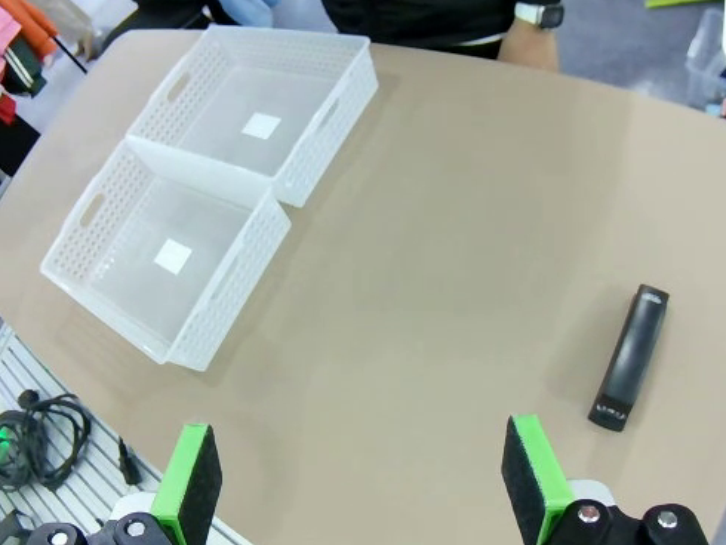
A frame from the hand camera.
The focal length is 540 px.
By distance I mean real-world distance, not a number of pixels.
The segment joining point column 0, row 442 and point column 94, row 360 has a length of 0.386 metres.
Straight-line distance, point column 377, row 305 to point column 605, row 249: 0.227 metres.
The camera is separated from point column 605, row 249 by 0.470 metres.
Point column 113, row 165 has a depth from the camera of 0.668 metres.
Along the camera's viewing axis, point column 0, row 442 is 0.774 metres out.
Comparing point column 377, row 305 with point column 94, row 360, the object at greater depth is point column 94, row 360.
The straight-line distance between point column 174, row 208 and point column 113, row 165 is 0.108 metres.
In camera coordinates, point column 154, row 304 has a depth of 0.622 metres.
